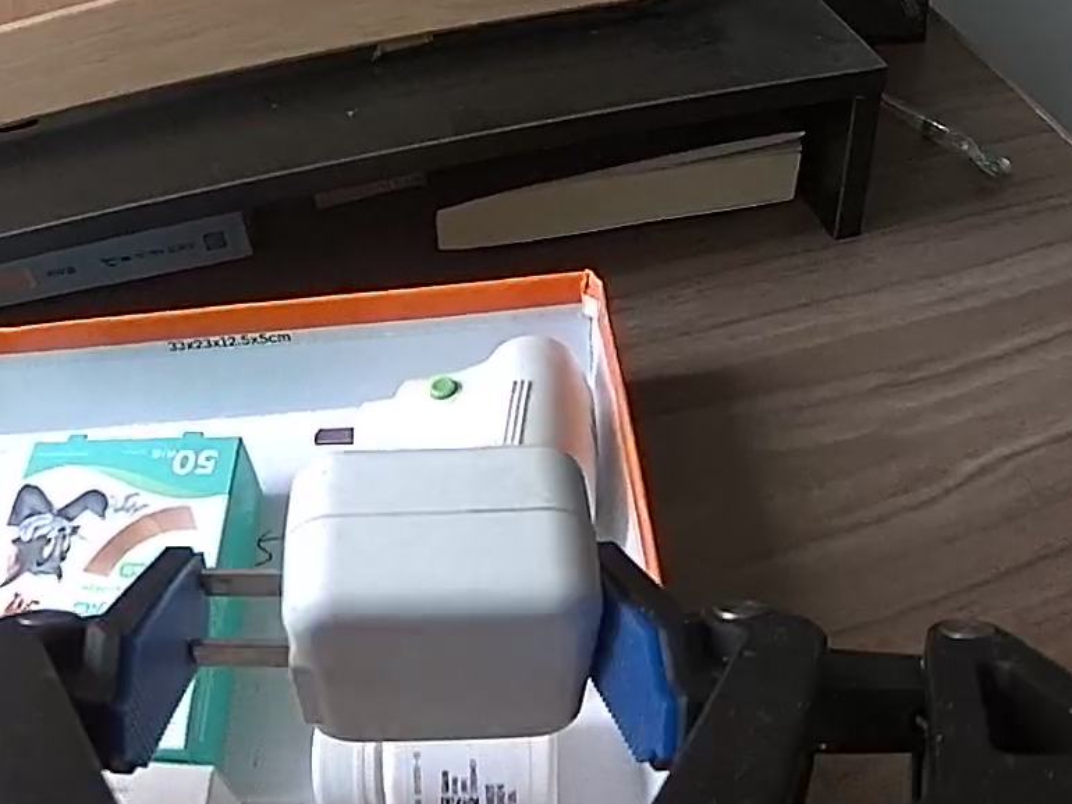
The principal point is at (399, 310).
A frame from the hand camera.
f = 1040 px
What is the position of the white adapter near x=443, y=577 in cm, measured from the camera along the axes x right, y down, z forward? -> 0.7, 2.8, 11.2
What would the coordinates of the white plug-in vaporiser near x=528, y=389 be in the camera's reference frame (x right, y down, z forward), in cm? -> 3.8, 1.8, 27.0
